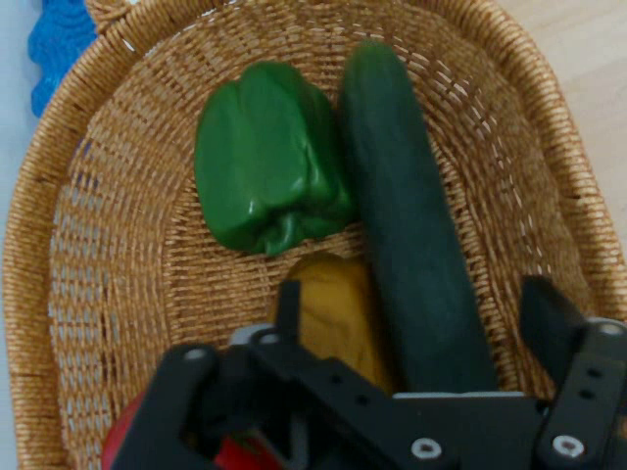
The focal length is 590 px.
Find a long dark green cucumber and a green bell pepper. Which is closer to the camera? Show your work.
Long dark green cucumber: pixel (411, 225), depth ≈ 23.1 cm
Green bell pepper: pixel (266, 180), depth ≈ 26.8 cm
Depths: 23.1 < 26.8
Closer to the camera: long dark green cucumber
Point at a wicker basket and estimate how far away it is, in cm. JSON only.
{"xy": [99, 246], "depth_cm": 32.2}
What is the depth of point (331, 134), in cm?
28.1
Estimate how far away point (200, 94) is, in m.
0.33
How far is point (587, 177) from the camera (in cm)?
20.9
